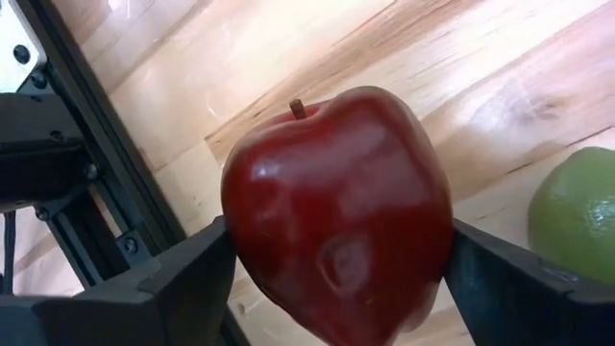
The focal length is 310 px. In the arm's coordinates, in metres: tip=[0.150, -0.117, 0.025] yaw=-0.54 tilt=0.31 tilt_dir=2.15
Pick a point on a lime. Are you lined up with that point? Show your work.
Lime: pixel (575, 226)
Going straight down, the gripper lands at: (338, 230)
Error right in the image: about 0.070 m
Error up in the image: about 0.007 m
Image right, in the arm's axes = (cos(yaw), sin(yaw)) = (cos(-0.54), sin(-0.54)) = (0.858, -0.514)
Image up, in the arm's axes = (-sin(yaw), cos(yaw)) = (0.514, 0.858)
Move = error right * image right + error up * image up = 0.070 * (0.858, -0.514) + 0.007 * (0.514, 0.858) = (0.064, -0.030) m
New position = tip + move = (0.150, -0.117) + (0.064, -0.030) = (0.214, -0.147) m
Length of the move = sqrt(0.064^2 + (-0.030)^2) = 0.071 m
Lined up (within 0.02 m)? 0.071 >= 0.02, so no
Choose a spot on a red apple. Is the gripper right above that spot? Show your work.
Red apple: pixel (335, 216)
Going straight down, the gripper lands at: (338, 230)
Error right in the image: about 0.004 m
Error up in the image: about 0.014 m
Image right, in the arm's axes = (cos(yaw), sin(yaw)) = (cos(-0.54), sin(-0.54)) = (0.858, -0.514)
Image up, in the arm's axes = (-sin(yaw), cos(yaw)) = (0.514, 0.858)
Move = error right * image right + error up * image up = 0.004 * (0.858, -0.514) + 0.014 * (0.514, 0.858) = (0.011, 0.010) m
New position = tip + move = (0.150, -0.117) + (0.011, 0.010) = (0.161, -0.107) m
Length of the move = sqrt(0.011^2 + 0.010^2) = 0.015 m
Lined up (within 0.02 m)? 0.015 < 0.02, so yes
